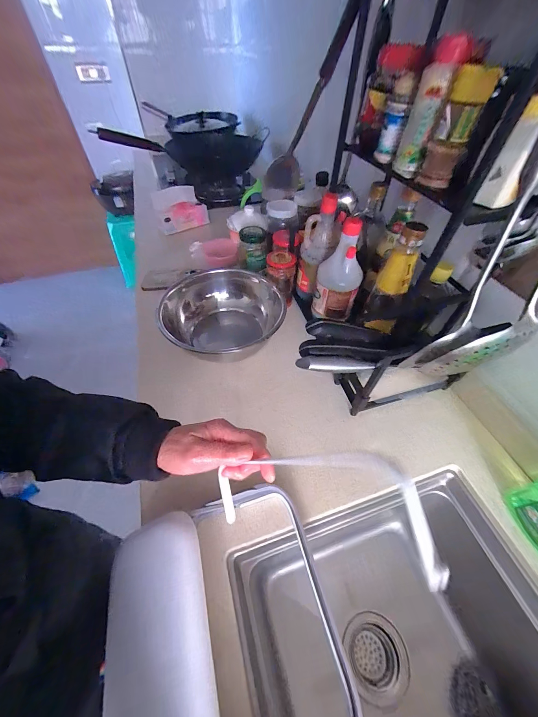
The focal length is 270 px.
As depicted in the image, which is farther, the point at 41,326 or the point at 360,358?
the point at 41,326

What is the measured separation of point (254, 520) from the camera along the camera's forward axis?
38.1 centimetres

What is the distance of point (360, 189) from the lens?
1.918 feet

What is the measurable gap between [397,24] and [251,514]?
2.379 feet

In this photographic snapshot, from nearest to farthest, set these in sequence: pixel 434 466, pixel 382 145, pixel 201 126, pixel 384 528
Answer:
pixel 382 145, pixel 434 466, pixel 384 528, pixel 201 126

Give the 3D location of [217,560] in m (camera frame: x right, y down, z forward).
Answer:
(-0.066, 0.262, 0.348)

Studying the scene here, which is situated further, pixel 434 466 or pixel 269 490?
pixel 434 466

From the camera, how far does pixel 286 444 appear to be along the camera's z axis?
1.486 ft

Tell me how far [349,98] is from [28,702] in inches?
30.46

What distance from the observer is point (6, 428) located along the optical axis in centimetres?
26.9

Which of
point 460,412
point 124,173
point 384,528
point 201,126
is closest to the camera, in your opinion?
point 460,412

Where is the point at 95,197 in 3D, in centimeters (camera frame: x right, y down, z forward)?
(-98.1, -91.4, 152.3)

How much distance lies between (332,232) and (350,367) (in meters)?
0.309

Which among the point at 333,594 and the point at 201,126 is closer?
the point at 333,594

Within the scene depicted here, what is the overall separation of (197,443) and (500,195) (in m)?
0.423

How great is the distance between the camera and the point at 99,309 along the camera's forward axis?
173.7 cm

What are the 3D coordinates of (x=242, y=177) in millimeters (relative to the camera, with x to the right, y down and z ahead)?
(-105, -702, 1045)

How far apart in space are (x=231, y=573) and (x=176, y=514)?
10.8cm

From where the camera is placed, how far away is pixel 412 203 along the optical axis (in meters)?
0.449

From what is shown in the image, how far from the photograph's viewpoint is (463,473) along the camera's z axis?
42.9 centimetres

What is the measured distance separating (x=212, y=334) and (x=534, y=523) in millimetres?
638

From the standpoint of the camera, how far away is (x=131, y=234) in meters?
1.654

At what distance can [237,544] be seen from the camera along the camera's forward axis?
1.195 feet
